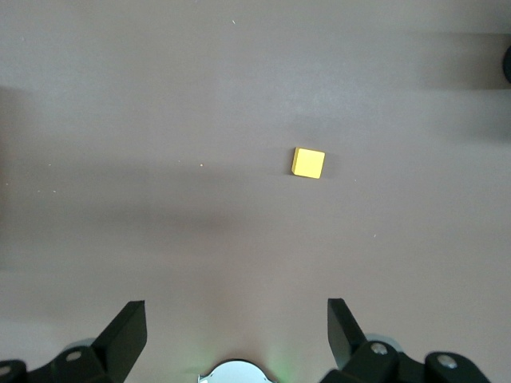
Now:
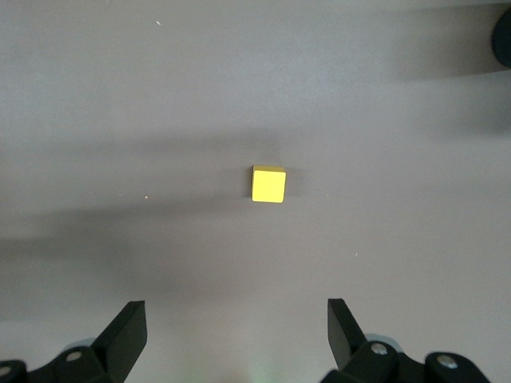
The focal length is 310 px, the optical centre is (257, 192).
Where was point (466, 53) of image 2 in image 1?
[481, 71]
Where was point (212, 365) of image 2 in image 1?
[235, 327]
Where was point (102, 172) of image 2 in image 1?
[167, 140]
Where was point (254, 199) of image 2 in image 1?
[295, 173]
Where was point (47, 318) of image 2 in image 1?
[96, 267]
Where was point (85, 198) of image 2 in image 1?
[148, 160]
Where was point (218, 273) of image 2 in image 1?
[253, 240]
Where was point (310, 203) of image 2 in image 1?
[339, 185]
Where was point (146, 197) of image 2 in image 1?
[201, 165]
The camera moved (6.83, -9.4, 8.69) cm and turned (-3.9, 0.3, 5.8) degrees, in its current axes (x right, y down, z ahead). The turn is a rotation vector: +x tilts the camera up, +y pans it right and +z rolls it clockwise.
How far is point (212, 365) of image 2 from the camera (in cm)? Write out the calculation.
Match in image 1: (235, 327)
Lens distortion: small
With the camera's turn undone = (235, 327) rotated by (3.9, -0.3, -5.8) degrees = (246, 304)
Shift in y = 304 - 365 = -61 px
Pixels from centre = 304 - 192 = 112 px
Depth = (focal length * move down - pixels from centre * move ahead) / shift = (310 * (-9.4) - 112 * 8.69) / (-61) = (-2914 - 973.28) / (-61) = -3887.28 / (-61) = 63.7 cm
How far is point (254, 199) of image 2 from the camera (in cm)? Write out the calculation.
Match in image 1: (295, 173)
Lens distortion: small
With the camera's turn undone = (295, 173) rotated by (3.9, -0.3, -5.8) degrees = (290, 148)
Shift in y = 148 - 199 = -51 px
Pixels from centre = 148 - 192 = -44 px
Depth = (focal length * move down - pixels from centre * move ahead) / shift = (310 * (-9.4) - (-44) * 8.69) / (-51) = (-2914 - (-382.36)) / (-51) = -2531.64 / (-51) = 49.6 cm
